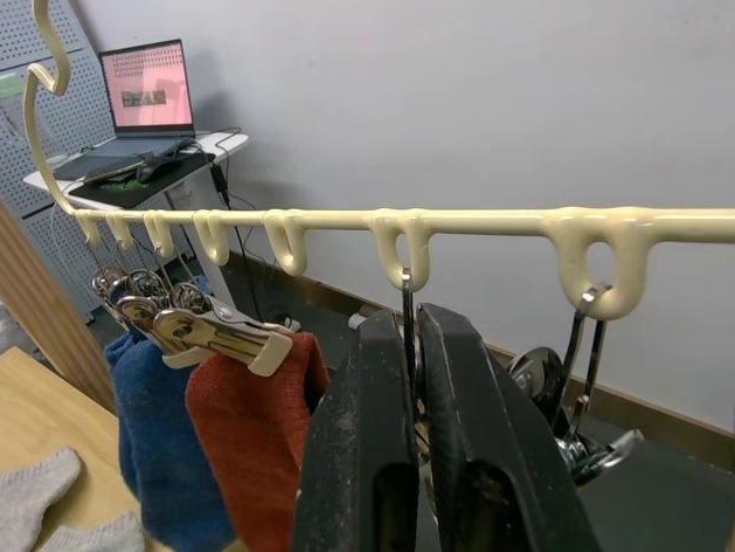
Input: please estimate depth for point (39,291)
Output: Roughly 44.1 cm.
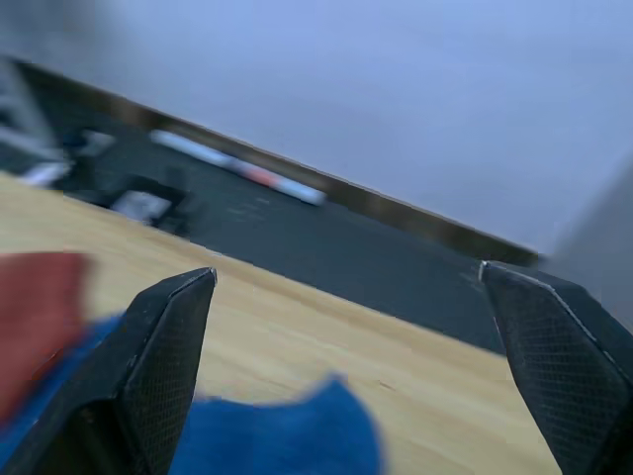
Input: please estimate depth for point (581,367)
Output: Roughly 6.6 cm.
